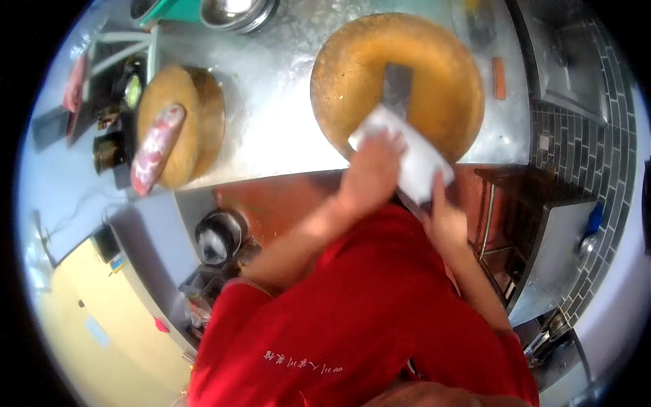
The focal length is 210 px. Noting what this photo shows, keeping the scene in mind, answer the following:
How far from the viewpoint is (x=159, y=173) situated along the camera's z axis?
47.5 centimetres

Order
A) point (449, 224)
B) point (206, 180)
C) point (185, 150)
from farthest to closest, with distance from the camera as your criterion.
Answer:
1. point (206, 180)
2. point (185, 150)
3. point (449, 224)

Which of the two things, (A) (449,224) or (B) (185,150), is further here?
(B) (185,150)

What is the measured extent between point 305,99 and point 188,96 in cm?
32.5

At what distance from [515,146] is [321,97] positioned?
518 millimetres

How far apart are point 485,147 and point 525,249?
134.3cm

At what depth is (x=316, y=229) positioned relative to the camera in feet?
1.200

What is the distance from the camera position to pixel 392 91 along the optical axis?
0.331 meters

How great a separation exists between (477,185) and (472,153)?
108.3 centimetres

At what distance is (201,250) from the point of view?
1.352 metres

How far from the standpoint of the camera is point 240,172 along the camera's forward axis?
1.835ft

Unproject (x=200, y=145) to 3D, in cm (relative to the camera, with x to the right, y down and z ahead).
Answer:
(-36.9, -16.5, 44.3)

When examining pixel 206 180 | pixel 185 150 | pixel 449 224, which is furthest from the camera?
pixel 206 180

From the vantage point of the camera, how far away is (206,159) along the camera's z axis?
0.504 meters

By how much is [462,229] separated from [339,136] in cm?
31.0

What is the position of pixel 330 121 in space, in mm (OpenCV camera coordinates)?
(-20, -174, 396)

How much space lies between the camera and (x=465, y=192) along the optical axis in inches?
53.93

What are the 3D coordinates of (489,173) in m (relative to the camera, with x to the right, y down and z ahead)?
(1.023, -0.241, 1.157)

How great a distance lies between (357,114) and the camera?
0.382 meters

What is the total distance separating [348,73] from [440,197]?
301 millimetres

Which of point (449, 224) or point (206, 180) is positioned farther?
point (206, 180)

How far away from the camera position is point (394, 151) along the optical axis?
0.363 m
